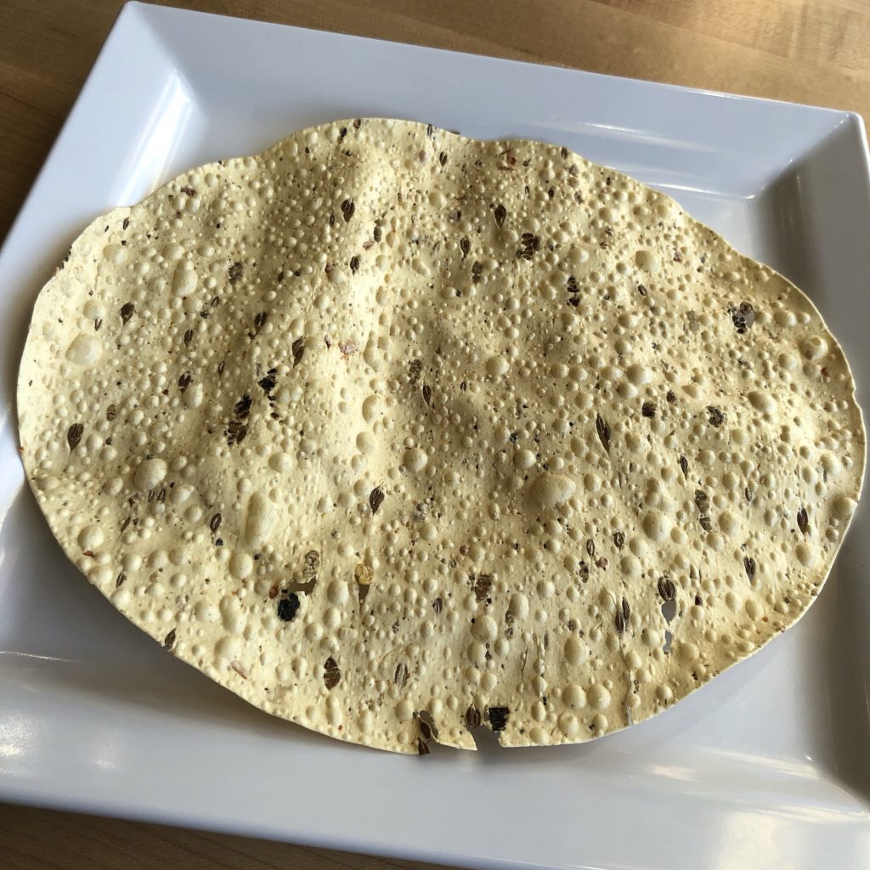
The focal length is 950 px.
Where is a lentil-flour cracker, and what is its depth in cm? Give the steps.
Location: (438, 436)
Edge pixels: (25, 375), (853, 497)
Span in the image = sqrt((853 - 25)^2 + (497 - 375)^2) = 837 px
Actual span ≈ 19.5 cm
Distance from the camera = focal length * actual span / span in the image = 950 * 19.5 / 837 = 22.1 cm
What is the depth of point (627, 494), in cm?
21.9
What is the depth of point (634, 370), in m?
0.23
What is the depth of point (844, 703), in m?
0.22
